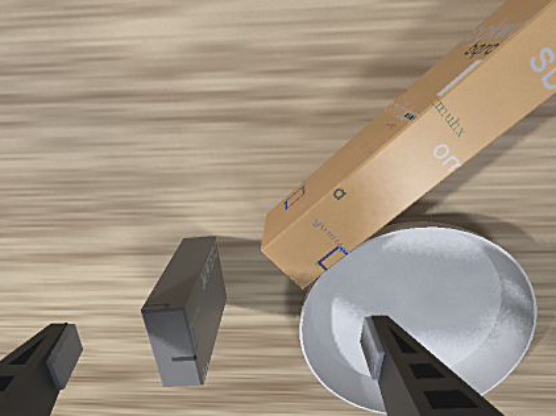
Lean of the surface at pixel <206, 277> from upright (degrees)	0°
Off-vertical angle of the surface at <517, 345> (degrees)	9°
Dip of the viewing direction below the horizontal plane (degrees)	69°
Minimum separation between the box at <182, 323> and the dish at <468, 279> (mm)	37 millimetres
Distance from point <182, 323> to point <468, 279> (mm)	136 millimetres
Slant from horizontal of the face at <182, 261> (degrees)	90°
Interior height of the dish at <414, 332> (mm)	18 millimetres
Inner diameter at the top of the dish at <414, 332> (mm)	103 millimetres
